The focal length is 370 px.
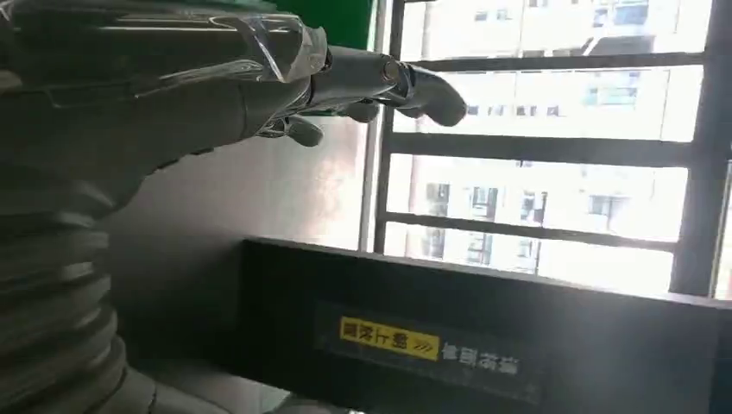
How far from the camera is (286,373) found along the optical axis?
34.7 centimetres

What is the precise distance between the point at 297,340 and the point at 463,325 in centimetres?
15.4

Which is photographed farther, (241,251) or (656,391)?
(241,251)

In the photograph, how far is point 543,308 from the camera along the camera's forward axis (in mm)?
271

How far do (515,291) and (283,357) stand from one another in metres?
0.219

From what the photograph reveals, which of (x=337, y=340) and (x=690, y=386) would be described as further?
(x=337, y=340)

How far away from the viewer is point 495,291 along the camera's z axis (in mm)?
283

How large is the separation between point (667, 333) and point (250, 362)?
0.344 meters

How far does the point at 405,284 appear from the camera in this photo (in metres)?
0.309

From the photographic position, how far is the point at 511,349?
0.278 metres

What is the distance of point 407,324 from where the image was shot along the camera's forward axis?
0.307 metres

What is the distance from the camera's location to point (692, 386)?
0.781 feet

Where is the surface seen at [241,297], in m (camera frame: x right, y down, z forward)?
(-0.130, 0.088, 0.365)

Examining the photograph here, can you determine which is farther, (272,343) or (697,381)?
(272,343)

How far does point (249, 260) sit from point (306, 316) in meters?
0.080

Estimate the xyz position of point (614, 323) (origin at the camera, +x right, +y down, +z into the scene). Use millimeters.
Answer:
(168, 79, 254)

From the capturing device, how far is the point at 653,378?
24.6cm

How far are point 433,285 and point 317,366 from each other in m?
0.134

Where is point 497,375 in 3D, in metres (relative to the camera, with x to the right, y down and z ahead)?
(0.096, 0.128, 0.282)

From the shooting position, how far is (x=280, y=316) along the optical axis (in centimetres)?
35.0

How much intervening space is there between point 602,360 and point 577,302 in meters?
0.042
